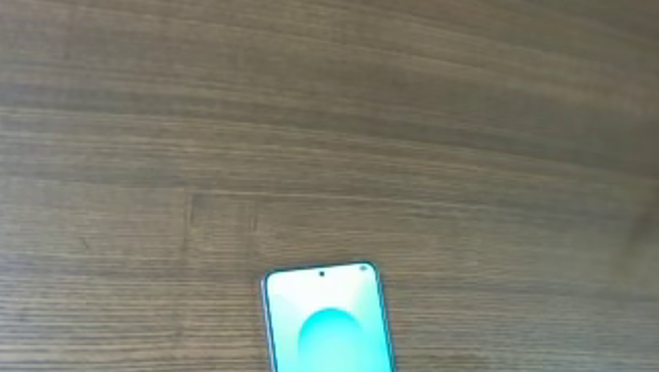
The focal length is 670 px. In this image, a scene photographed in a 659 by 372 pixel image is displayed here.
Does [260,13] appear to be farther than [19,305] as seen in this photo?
Yes

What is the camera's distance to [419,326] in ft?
1.327

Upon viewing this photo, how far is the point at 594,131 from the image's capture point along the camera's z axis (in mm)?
492

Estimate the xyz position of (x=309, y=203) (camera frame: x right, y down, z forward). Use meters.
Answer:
(-0.011, 0.011, 0.411)

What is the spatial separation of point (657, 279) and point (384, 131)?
23.5 cm

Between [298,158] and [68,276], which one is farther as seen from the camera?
[298,158]

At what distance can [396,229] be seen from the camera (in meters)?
0.421

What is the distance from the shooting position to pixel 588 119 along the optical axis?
1.624ft

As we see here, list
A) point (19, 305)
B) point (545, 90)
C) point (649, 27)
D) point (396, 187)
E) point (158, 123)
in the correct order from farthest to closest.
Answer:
point (649, 27), point (545, 90), point (396, 187), point (158, 123), point (19, 305)

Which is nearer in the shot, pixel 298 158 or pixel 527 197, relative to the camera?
pixel 298 158

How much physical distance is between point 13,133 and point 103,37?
76mm

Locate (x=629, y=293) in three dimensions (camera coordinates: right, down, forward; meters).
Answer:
(0.218, 0.078, 0.455)

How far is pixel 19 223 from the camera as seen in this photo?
0.365m

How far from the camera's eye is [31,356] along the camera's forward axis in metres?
0.346

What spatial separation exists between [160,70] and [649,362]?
0.382 m

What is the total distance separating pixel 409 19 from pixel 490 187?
0.133 meters

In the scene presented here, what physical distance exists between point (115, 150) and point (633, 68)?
40.1 cm

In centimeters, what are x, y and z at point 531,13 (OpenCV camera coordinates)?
(15.9, -13.6, 51.2)

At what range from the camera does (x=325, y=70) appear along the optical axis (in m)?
0.444

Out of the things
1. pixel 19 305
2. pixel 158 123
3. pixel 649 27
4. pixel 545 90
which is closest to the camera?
pixel 19 305

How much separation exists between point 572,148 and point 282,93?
21.9 centimetres

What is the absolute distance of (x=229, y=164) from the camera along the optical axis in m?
0.406

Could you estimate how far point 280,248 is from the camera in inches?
15.64
